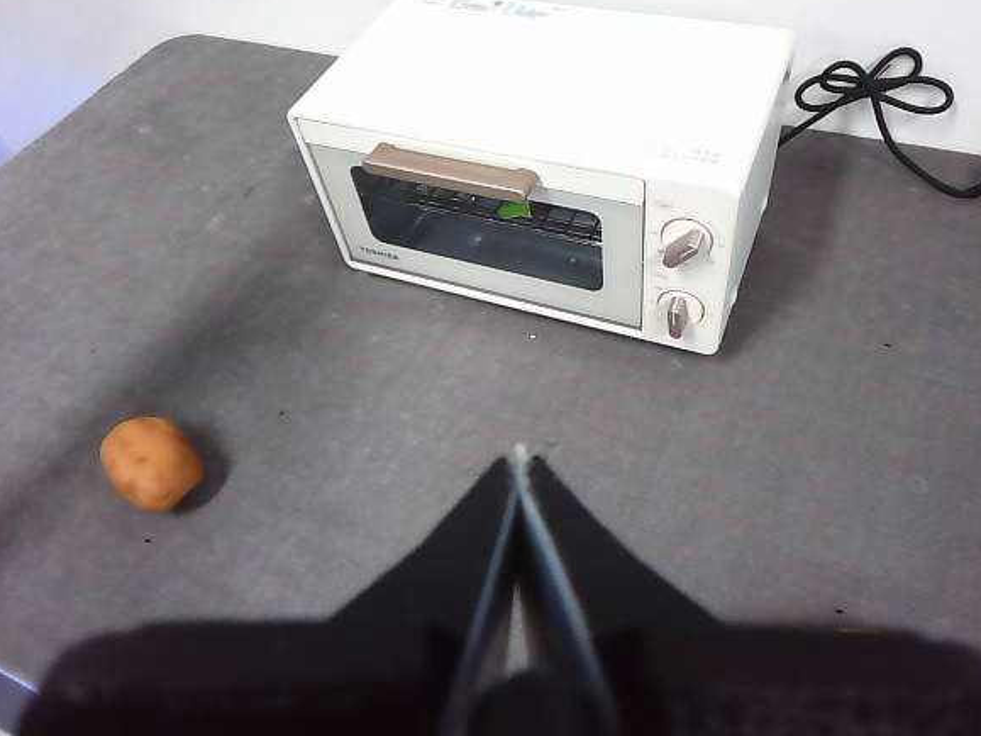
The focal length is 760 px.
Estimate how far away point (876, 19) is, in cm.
74.3
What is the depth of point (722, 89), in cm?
57.2
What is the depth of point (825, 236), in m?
0.747
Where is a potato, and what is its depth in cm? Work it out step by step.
Position in the image: (153, 465)
Opposite edges: (116, 425), (182, 496)
Apparent size = √((182 - 116)² + (496 - 425)²) = 97 px
Physical size ≈ 7.9 cm
Distance = focal length · physical size / apparent size = 760 · 7.9 / 97 = 61.9 cm
